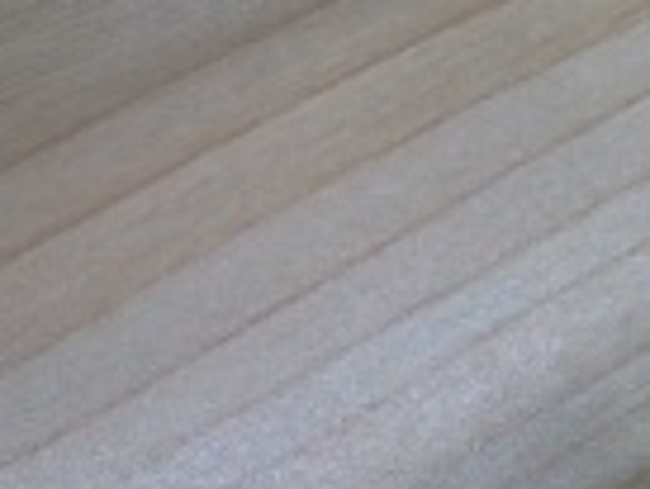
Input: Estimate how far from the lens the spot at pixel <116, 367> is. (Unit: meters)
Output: 0.101
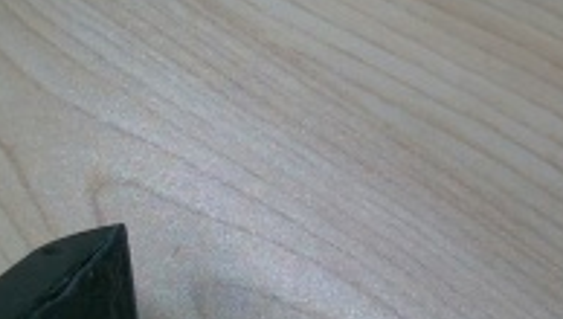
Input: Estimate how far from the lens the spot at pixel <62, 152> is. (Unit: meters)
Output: 0.122
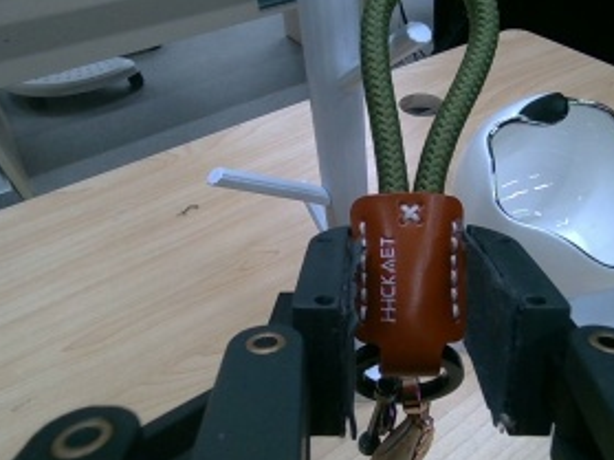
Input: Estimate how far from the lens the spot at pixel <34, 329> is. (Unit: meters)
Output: 0.342
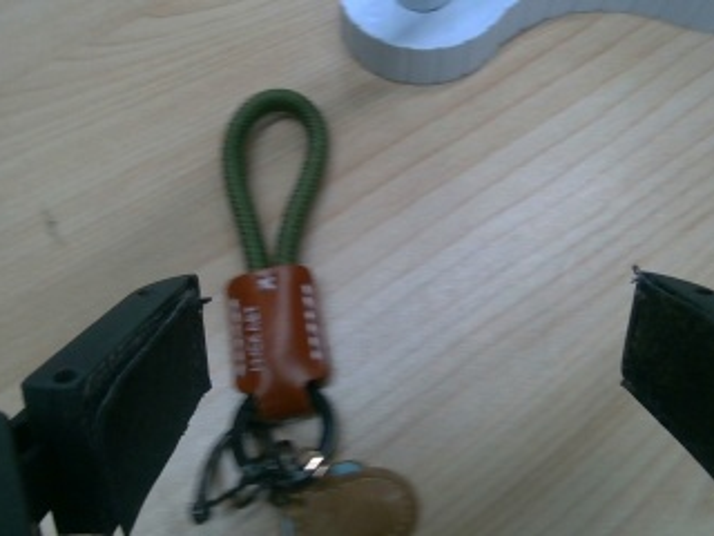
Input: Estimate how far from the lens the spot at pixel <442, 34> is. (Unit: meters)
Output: 0.155
